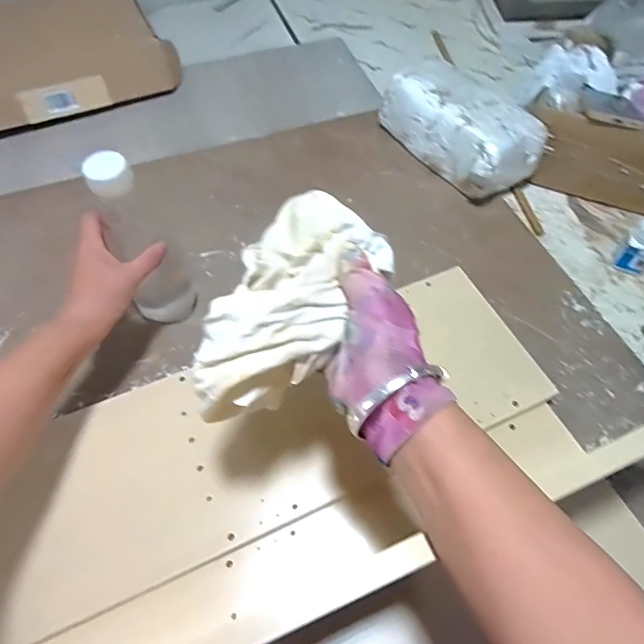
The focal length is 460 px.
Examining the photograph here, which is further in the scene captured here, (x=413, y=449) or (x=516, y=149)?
(x=516, y=149)

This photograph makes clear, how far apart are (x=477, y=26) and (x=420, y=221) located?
0.61m

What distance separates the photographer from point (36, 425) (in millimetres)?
373

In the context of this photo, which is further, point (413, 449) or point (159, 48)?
point (159, 48)

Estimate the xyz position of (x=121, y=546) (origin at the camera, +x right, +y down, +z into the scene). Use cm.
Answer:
(-18.8, 21.1, 43.4)

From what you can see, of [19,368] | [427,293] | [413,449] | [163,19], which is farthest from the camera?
[163,19]

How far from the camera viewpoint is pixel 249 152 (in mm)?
792

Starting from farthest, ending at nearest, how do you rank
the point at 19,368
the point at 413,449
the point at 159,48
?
the point at 159,48 → the point at 19,368 → the point at 413,449

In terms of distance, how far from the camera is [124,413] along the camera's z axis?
0.50 metres

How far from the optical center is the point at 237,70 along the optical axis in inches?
35.64

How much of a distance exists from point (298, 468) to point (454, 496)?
250 mm

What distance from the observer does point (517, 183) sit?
732mm

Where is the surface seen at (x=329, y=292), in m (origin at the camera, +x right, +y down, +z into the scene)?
(0.005, -0.020, 0.306)

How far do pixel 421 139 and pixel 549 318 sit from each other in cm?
34.6

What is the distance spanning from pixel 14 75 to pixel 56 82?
71 millimetres

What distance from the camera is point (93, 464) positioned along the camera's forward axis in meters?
0.47

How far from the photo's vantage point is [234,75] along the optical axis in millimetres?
899

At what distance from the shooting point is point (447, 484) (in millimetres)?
236

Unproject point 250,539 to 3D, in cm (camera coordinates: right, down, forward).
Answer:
(-6.7, 20.4, 43.3)

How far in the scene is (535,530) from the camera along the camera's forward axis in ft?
0.71

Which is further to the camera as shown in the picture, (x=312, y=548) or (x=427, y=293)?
(x=427, y=293)

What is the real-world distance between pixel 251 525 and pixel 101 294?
0.860ft

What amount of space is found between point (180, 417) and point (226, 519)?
120mm
